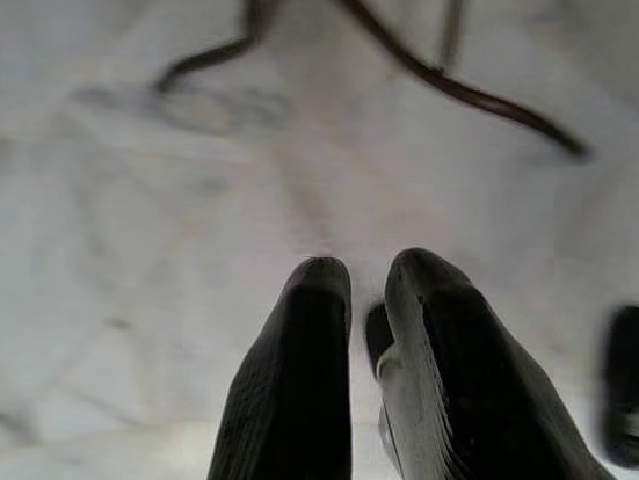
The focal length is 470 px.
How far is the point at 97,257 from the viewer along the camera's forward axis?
79.9 cm

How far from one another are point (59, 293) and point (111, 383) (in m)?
0.180

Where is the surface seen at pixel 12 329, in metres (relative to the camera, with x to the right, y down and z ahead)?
(-0.522, 0.153, 0.816)

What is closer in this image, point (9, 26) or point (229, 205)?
point (229, 205)

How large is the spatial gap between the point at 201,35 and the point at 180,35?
38mm

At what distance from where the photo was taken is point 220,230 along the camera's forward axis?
29.78 inches

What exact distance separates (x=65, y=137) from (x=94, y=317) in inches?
12.50

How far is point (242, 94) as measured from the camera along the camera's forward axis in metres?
0.779

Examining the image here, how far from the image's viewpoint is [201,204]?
772mm

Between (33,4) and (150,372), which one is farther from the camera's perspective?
(33,4)

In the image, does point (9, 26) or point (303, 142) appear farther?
point (9, 26)

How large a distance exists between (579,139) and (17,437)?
3.388 ft

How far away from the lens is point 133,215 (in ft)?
2.608

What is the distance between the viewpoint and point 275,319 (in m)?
0.079

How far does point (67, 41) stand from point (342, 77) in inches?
19.70

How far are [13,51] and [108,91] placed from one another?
20.9cm

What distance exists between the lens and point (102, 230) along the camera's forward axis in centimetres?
80.3

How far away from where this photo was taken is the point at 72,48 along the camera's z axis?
2.762 feet

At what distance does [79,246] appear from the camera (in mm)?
808

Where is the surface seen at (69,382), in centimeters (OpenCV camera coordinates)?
(-40.8, 23.2, 77.9)

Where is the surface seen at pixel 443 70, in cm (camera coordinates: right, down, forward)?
(16.4, -22.4, 61.5)
